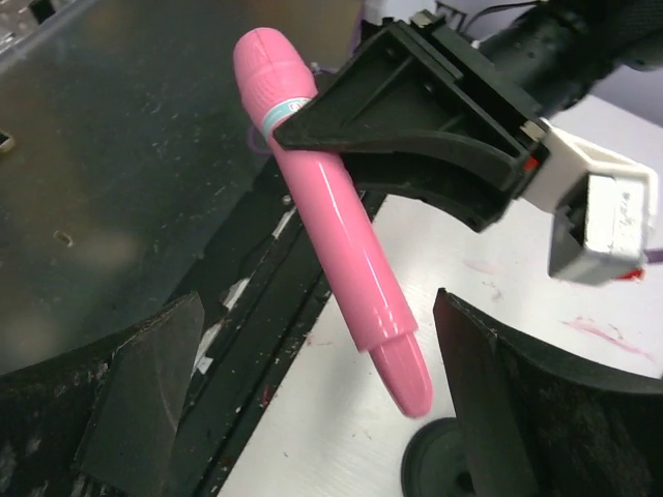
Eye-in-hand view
Please find the distance between the pink microphone at column 275, row 80 and the gripper's fingertips. [inches] Just the number. -> 5.6
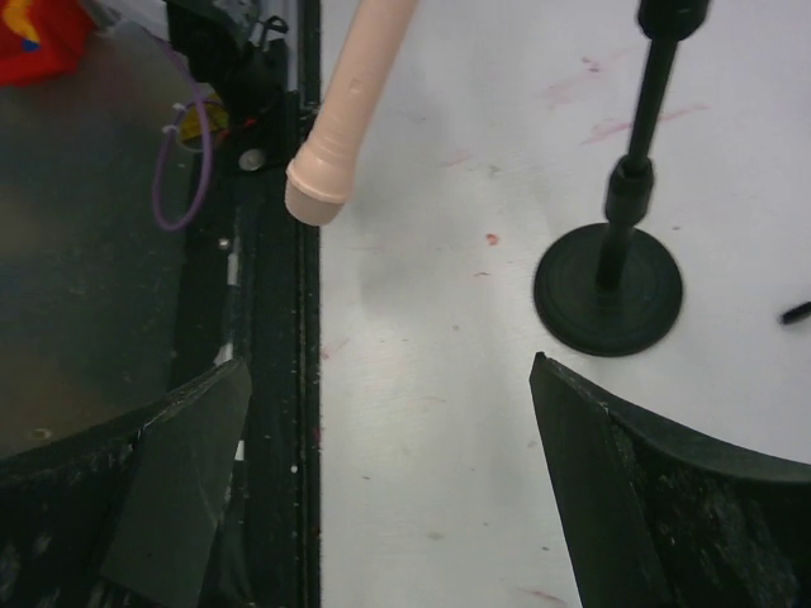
Please find the distance between the pink microphone at column 322, row 167 and the gripper's fingertips. [inches] Just the number. -> 9.1
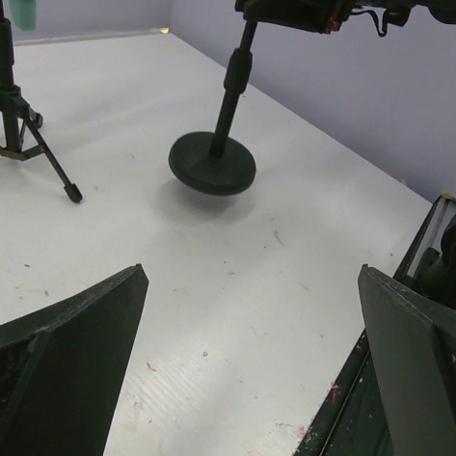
Please find the distance between the stand at column 0, row 96 and the gripper's fingertips. [inches] Just the number. -> 15.0
